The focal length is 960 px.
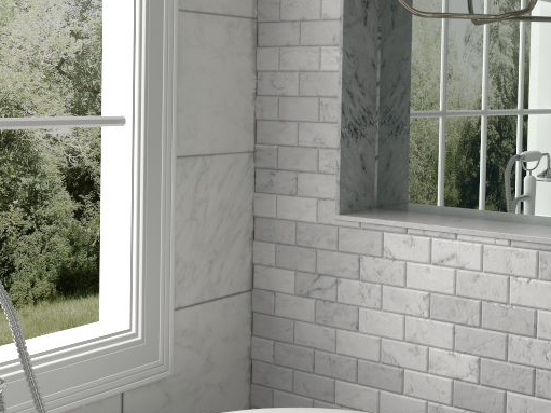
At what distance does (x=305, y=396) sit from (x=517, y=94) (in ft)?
3.18

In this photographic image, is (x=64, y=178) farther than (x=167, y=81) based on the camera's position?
Yes

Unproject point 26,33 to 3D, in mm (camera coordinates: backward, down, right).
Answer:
(-8237, -1512, -2188)

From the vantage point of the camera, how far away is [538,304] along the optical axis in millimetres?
2202

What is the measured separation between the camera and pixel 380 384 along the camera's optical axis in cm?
247

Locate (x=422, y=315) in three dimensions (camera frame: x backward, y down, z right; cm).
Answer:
(-238, 26, 36)

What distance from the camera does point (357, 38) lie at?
8.18ft

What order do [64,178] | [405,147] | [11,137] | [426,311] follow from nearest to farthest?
[426,311] < [405,147] < [11,137] < [64,178]

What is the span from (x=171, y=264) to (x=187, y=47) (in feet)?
1.79

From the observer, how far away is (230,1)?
2496mm

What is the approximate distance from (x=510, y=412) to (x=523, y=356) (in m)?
0.14

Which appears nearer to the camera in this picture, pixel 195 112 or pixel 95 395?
pixel 95 395

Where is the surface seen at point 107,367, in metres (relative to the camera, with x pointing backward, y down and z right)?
(-2.25, 0.37, -0.39)

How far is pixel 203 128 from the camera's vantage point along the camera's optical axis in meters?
2.45

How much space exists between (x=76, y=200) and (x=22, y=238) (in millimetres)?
691

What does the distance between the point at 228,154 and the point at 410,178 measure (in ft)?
1.61

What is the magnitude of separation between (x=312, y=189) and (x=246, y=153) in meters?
0.21

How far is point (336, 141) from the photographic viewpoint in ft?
8.13

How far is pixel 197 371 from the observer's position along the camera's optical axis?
8.29ft

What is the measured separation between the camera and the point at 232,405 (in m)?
2.66

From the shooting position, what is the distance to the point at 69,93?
8.70 meters

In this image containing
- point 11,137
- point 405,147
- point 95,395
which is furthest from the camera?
point 11,137
